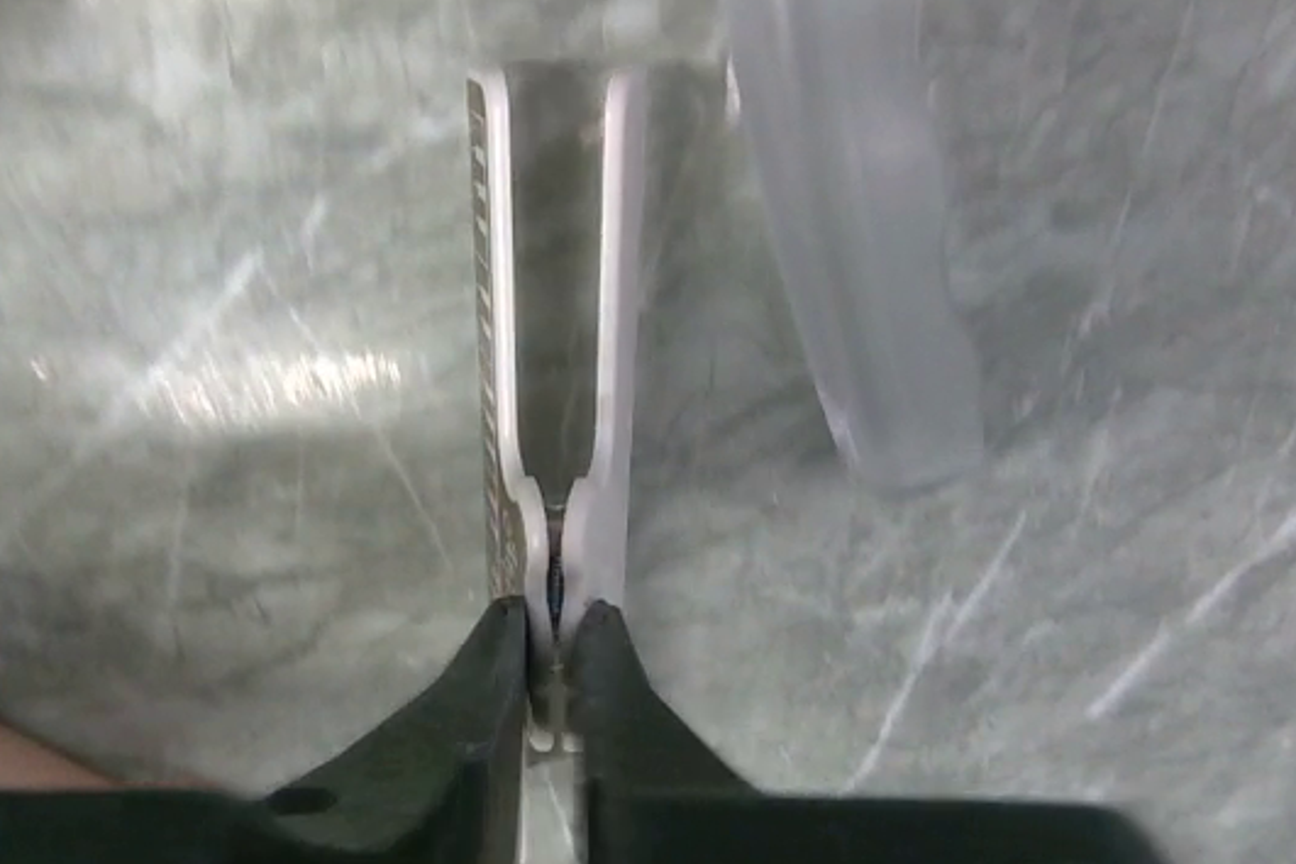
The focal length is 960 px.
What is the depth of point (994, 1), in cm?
14.6
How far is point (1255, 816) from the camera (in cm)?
22.9
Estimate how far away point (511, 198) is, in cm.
15.5
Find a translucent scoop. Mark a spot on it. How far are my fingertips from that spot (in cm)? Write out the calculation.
Where the fingertips would meet: at (557, 622), depth ≈ 14.9 cm
Translucent scoop: at (821, 1), depth ≈ 14.6 cm
Ahead = object depth − fingertip depth = 14.6 − 14.9 = -0.3 cm
Right of the fingertips ≈ 4.0 cm
Down from the fingertips ≈ -9.5 cm
Straight-line distance = √(ahead² + right² + down²) = √((-0.3)² + 4.0² + (-9.5)²) = 10.3 cm
